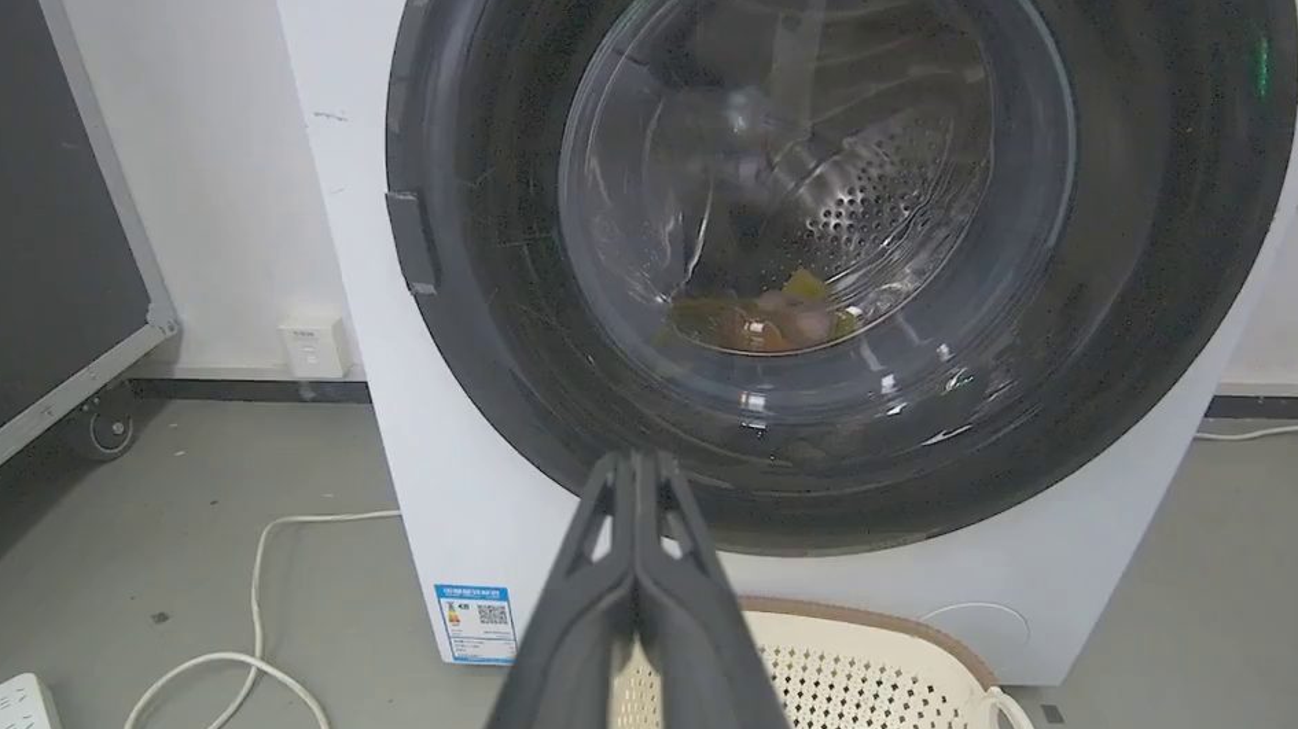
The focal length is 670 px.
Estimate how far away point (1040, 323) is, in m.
0.41
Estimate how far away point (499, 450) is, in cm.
52.5
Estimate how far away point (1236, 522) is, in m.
0.86
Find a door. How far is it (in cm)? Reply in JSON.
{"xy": [486, 308], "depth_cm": 43.0}
